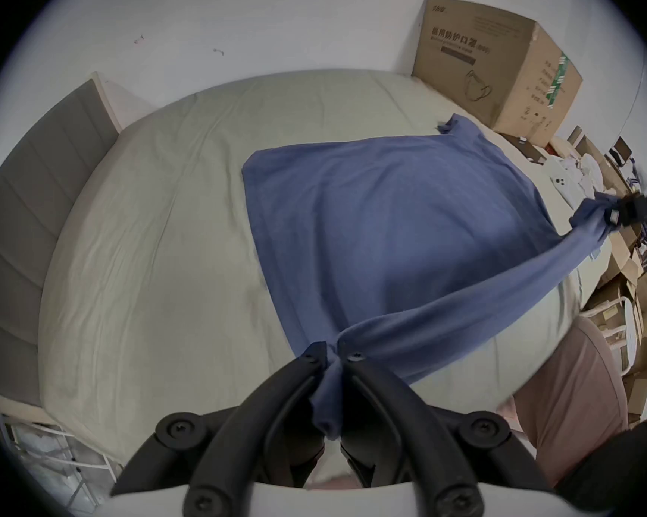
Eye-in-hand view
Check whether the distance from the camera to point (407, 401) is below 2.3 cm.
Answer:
No
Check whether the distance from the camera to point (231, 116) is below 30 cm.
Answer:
No
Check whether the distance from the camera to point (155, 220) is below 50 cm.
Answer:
Yes
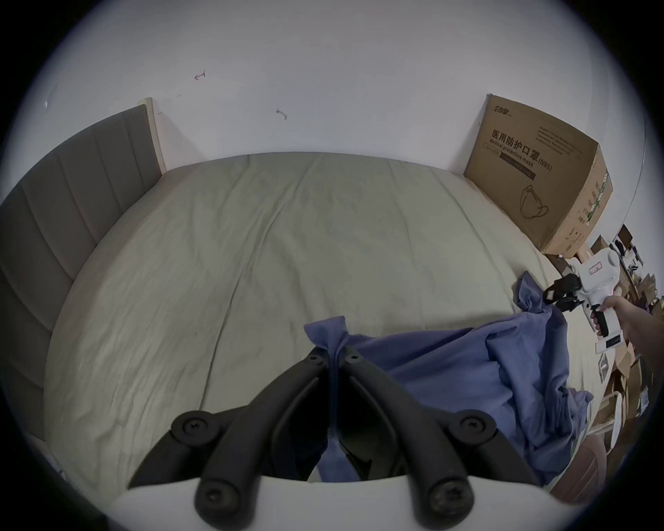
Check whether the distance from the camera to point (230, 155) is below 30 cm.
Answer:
No
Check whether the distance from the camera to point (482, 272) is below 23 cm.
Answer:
No
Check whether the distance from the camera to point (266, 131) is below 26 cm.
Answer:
No
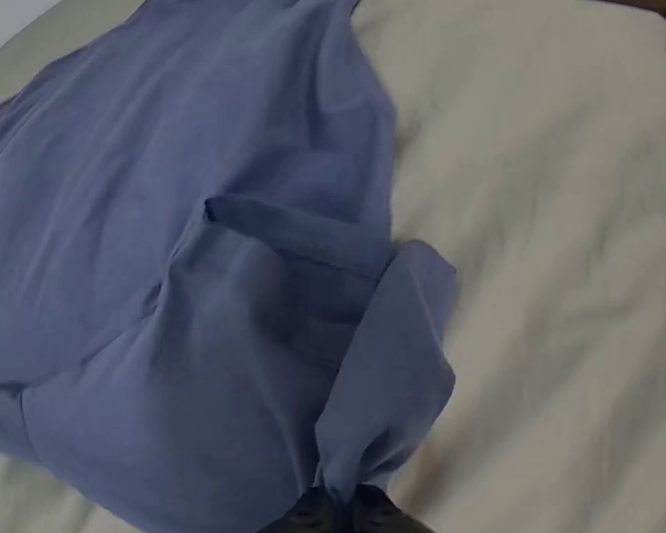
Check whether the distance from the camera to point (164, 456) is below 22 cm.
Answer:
Yes
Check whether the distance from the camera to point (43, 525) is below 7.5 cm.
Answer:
No
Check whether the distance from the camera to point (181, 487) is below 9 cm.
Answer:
No
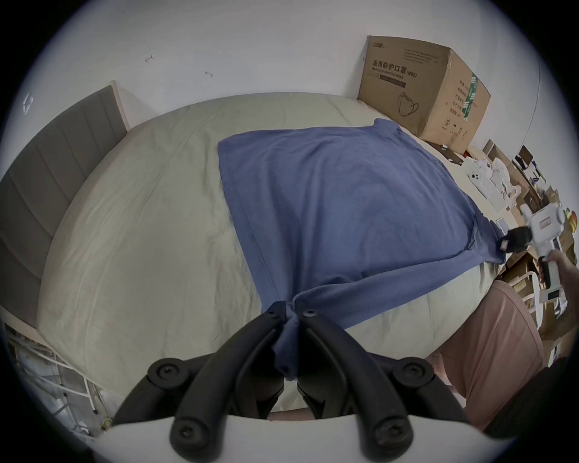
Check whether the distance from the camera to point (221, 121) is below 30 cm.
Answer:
No
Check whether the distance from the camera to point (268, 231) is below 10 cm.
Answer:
No
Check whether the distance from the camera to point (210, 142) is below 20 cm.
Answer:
No
